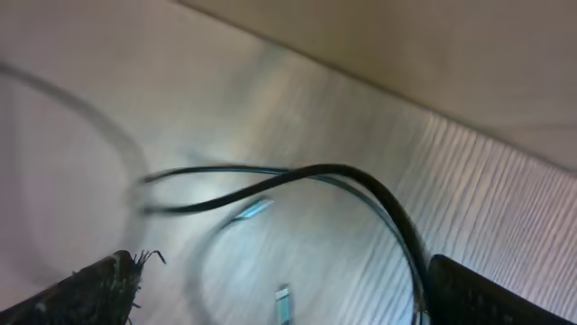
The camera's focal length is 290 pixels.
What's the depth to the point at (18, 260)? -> 10.2 inches
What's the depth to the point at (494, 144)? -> 10.7 inches
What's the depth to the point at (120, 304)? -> 3.2 inches
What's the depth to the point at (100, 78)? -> 10.2 inches
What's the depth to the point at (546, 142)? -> 9.0 inches
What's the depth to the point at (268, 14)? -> 8.4 inches
